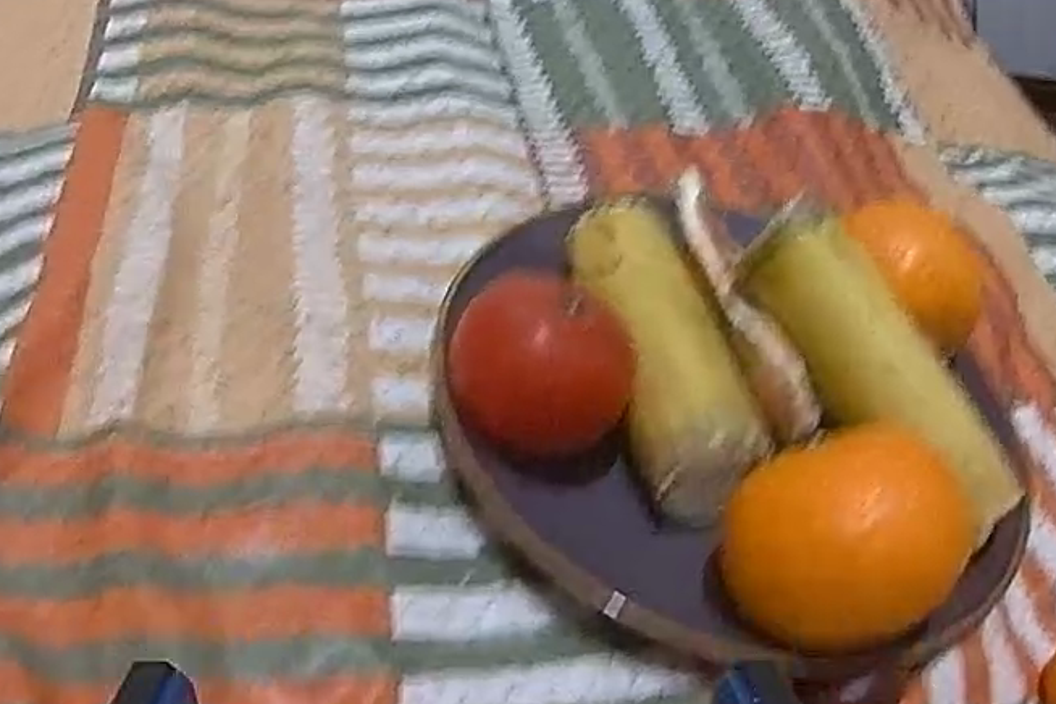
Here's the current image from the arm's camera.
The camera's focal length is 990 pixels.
Looking from the camera, where would a wedge on the orange near (846, 540) stop it from drifting sideways into the tomato near (541, 365), right or left? Return JSON.
=> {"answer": "left"}
Would a line sliding down from the top of the photo reach the tomato near (541, 365) before the orange near (846, 540)? Return JSON.
=> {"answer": "yes"}
Wiping the photo from its left edge toward its right edge, which gets reached sooner, the orange near (846, 540) or the tomato near (541, 365)? Return JSON.
=> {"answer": "the tomato"}
